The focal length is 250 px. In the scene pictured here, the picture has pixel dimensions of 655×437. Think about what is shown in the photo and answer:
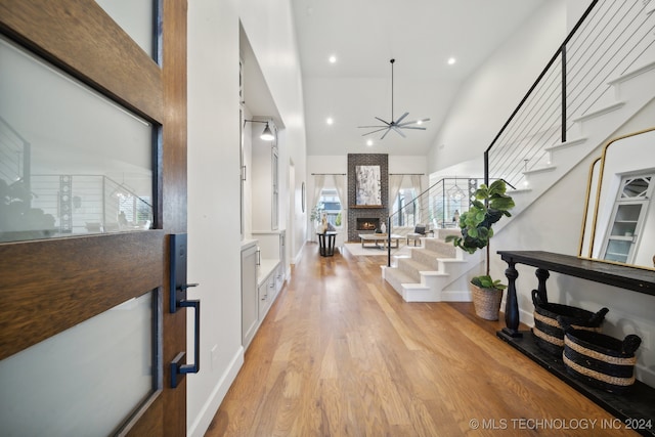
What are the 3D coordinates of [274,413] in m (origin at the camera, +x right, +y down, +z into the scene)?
(-0.29, 1.09, 1.38)

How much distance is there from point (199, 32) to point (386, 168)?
29.6 feet

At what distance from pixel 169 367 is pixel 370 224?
30.2ft

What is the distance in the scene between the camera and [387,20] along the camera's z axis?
5551mm

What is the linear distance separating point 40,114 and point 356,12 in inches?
262

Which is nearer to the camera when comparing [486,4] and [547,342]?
[547,342]

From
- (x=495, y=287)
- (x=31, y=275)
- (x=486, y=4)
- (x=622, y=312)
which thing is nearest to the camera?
(x=31, y=275)

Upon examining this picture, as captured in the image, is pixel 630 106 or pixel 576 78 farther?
pixel 576 78

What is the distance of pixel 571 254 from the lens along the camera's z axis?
2.06m

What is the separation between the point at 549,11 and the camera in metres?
4.94

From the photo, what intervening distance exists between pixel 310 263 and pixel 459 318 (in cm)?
349

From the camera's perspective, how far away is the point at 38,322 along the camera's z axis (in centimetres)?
35

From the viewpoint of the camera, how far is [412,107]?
831 centimetres

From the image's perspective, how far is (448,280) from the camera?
123 inches

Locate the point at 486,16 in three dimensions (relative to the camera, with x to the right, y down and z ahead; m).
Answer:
(3.49, -4.42, 5.45)

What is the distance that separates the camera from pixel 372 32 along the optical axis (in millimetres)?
5875

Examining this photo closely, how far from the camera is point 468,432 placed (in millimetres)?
1264

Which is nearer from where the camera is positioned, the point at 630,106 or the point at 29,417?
the point at 29,417

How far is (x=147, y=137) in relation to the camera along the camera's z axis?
24.9 inches

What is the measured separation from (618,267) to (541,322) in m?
0.62

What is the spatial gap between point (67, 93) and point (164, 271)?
41cm

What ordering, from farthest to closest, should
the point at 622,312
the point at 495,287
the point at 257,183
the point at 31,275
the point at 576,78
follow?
the point at 576,78, the point at 257,183, the point at 495,287, the point at 622,312, the point at 31,275

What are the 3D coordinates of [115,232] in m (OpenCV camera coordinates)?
(-0.45, 0.03, 0.52)
